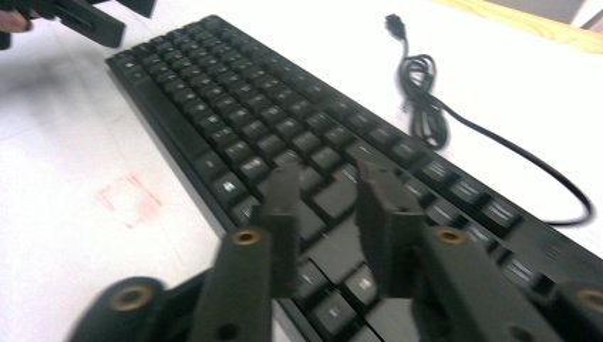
farther item, pixel x=53, y=294 vs pixel x=287, y=223 = Pixel x=53, y=294.
pixel x=443, y=128 camera range = 20.4 cm.
pixel x=222, y=60 depth value = 27.8 cm.
pixel x=123, y=175 depth value = 21.9 cm.
farther target (pixel x=167, y=97, pixel x=349, y=317) = Pixel x=167, y=97.
